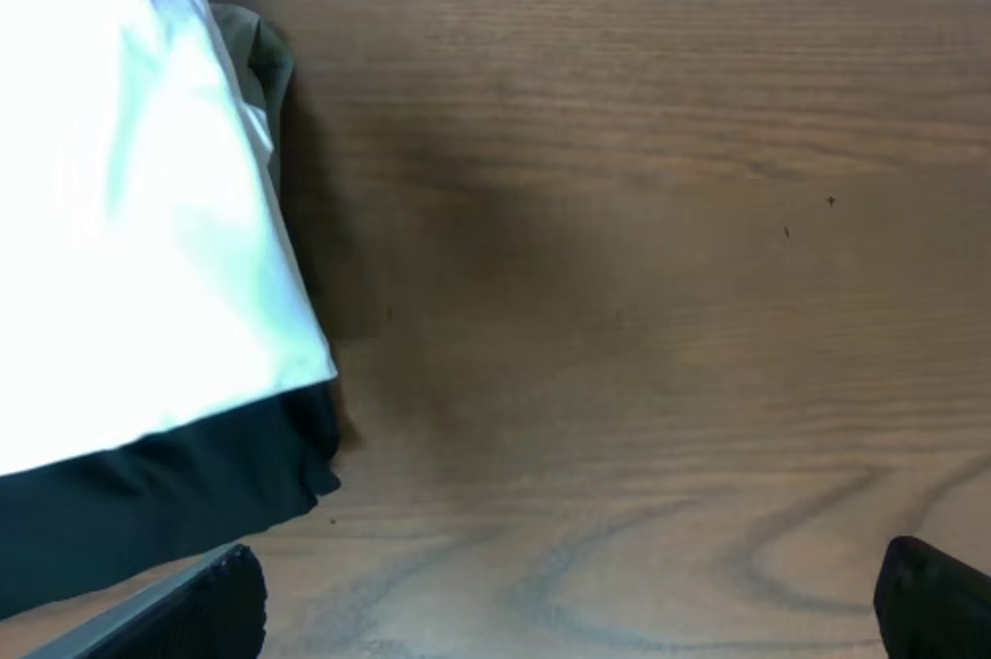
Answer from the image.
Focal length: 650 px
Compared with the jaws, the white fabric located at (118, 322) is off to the left.
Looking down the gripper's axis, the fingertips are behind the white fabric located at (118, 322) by 133 mm.
